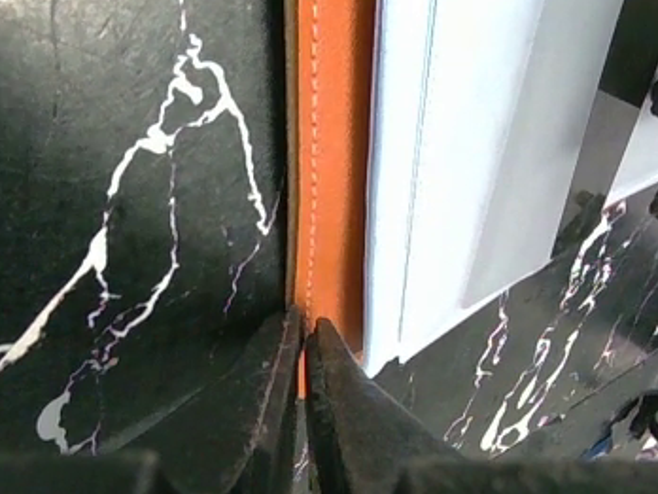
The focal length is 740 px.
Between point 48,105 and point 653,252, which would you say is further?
point 653,252

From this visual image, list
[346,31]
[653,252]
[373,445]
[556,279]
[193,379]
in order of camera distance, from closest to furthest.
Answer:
1. [373,445]
2. [346,31]
3. [193,379]
4. [556,279]
5. [653,252]

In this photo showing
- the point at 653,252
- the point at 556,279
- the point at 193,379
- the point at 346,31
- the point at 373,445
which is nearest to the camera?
the point at 373,445

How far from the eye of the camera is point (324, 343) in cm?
12.6

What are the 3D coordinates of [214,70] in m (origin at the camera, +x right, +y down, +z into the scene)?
(-0.016, -0.025, 0.105)

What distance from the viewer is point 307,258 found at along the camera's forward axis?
13.5cm

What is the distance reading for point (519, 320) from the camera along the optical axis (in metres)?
0.235

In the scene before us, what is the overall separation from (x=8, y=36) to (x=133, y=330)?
5.5 cm

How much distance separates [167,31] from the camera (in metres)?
0.096

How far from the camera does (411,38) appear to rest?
0.375ft

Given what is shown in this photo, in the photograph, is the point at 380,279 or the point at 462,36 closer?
the point at 462,36

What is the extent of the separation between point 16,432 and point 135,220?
40mm

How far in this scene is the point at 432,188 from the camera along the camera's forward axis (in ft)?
0.457

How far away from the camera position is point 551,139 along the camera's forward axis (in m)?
0.159

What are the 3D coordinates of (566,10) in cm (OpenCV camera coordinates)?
(4.4, -4.3, 13.6)

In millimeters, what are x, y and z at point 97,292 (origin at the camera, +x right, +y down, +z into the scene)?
(-35, 7, 113)

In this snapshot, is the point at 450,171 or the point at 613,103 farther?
the point at 613,103

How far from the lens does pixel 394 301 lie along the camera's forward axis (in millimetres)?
153

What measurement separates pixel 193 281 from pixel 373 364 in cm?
5.4

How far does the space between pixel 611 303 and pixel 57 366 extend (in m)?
0.232

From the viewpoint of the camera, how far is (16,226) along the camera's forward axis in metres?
0.097

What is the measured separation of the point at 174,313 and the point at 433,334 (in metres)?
0.071
